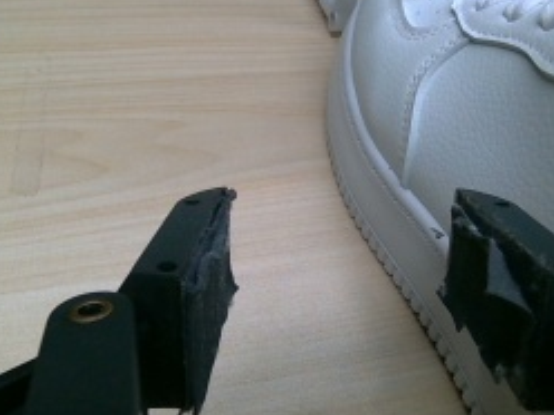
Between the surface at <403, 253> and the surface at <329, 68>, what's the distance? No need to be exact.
The surface at <403, 253> and the surface at <329, 68> sit about 12 cm from each other.
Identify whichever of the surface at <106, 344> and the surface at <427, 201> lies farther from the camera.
Of the surface at <106, 344> and the surface at <427, 201>, the one with the larger depth is the surface at <427, 201>.
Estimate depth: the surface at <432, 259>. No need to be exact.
The surface at <432, 259> sits 12 cm from the camera.
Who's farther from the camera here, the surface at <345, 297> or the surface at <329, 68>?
Between the surface at <345, 297> and the surface at <329, 68>, the greater distance from the camera belongs to the surface at <329, 68>.
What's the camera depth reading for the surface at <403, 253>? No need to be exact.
Relative to the camera, the surface at <403, 253> sits at a depth of 15 cm.
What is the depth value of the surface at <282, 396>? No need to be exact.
The camera depth at the surface at <282, 396> is 13 cm.
